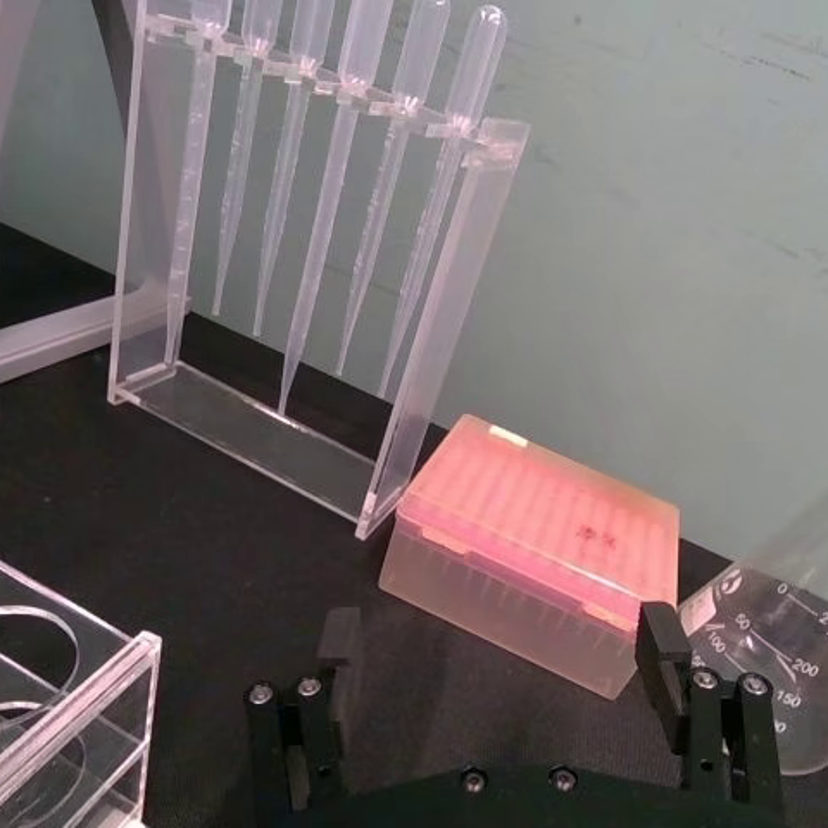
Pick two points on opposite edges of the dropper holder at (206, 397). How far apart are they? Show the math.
Actual size ≈ 18.5 cm
Edges: (206, 442), (334, 69)
Size in pixels = sqrt((334 - 206)^2 + (442 - 69)^2) = 394 px
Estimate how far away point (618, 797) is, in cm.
10.2
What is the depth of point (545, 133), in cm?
60.8
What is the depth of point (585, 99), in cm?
58.5
